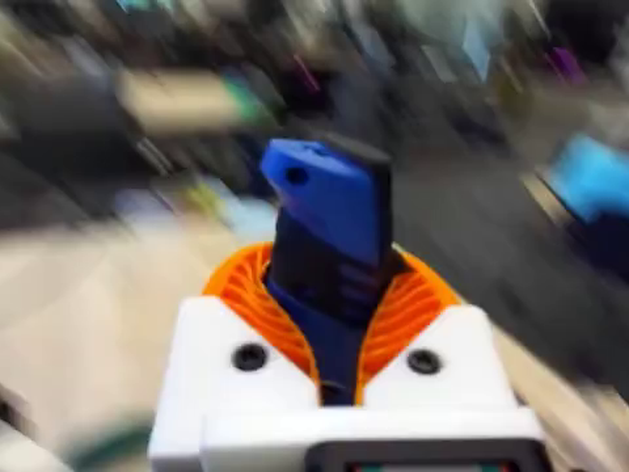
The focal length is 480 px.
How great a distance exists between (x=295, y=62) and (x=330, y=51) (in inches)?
12.17

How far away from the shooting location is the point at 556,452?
18.08 inches

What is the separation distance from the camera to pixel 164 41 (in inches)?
133.41

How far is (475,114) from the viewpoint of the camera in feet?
14.37

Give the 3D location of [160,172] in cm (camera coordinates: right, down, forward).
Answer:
(-48.1, -20.0, 151.6)

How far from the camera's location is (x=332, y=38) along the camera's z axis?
146.88 inches

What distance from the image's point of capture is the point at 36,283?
0.70 m

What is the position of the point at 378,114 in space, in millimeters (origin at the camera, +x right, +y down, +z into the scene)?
(543, -1036, 4058)

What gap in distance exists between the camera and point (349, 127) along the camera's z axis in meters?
3.97

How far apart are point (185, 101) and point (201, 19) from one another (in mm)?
1840

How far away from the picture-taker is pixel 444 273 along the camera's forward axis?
7.950ft

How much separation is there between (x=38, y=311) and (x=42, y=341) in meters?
0.07

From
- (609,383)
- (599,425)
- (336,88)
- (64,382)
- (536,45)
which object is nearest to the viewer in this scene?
(599,425)

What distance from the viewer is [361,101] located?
12.960 feet

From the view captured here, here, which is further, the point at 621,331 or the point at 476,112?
the point at 476,112

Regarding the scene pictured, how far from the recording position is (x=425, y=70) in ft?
13.55

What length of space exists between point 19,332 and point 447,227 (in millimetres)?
2592

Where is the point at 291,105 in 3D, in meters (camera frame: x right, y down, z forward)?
(-0.179, -1.035, 3.791)

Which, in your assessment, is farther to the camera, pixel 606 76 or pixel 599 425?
pixel 606 76

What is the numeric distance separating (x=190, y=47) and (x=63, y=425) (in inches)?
133.72

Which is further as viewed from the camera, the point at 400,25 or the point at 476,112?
the point at 476,112

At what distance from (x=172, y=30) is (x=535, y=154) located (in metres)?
3.23

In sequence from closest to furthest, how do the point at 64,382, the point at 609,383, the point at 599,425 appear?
the point at 599,425 < the point at 64,382 < the point at 609,383
